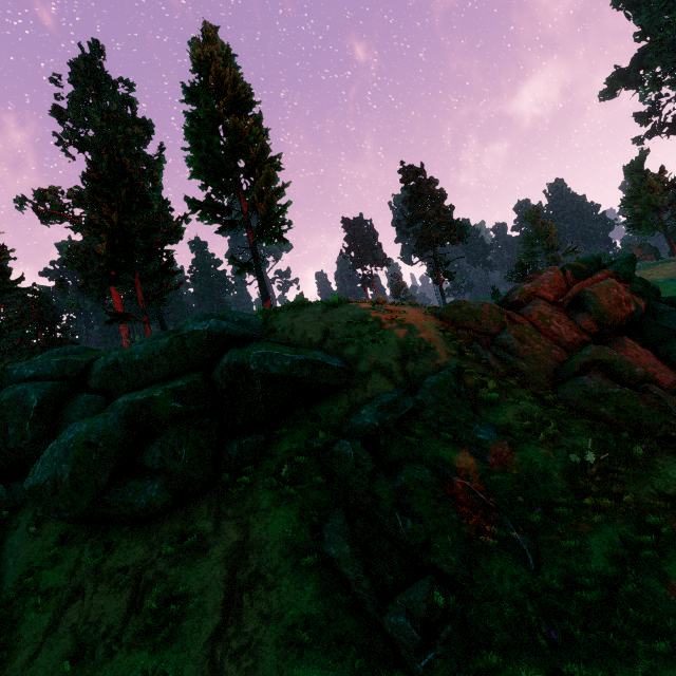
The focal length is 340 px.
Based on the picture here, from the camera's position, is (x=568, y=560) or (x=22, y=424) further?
(x=22, y=424)

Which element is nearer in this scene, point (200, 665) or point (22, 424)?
point (200, 665)

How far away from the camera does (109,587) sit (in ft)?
22.9

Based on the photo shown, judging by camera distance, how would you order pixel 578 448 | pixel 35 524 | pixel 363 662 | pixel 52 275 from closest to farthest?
pixel 363 662
pixel 578 448
pixel 35 524
pixel 52 275

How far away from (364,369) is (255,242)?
10.7 meters

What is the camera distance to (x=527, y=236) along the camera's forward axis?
55.7 m

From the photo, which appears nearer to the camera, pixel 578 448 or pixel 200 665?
pixel 200 665

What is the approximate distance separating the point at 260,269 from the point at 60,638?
1375cm

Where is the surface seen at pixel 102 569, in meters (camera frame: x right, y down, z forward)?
(-5.08, 5.01, 7.30)

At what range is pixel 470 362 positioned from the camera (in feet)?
33.4

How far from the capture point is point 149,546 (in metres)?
7.25

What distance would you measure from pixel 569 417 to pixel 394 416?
4.68 meters

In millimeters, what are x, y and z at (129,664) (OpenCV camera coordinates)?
(-3638, 5701, 5895)

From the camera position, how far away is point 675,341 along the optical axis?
1156cm

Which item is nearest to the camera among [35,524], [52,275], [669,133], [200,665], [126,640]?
[200,665]

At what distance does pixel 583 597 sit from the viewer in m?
5.26

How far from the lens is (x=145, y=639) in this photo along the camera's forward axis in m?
6.11

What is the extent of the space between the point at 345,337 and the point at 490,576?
665cm

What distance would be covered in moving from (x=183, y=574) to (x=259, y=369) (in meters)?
4.26

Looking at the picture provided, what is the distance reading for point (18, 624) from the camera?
729cm

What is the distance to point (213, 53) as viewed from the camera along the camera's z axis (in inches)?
671

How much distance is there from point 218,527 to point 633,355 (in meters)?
13.3

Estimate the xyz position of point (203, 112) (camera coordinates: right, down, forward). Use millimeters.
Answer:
(-6512, -10904, 16344)
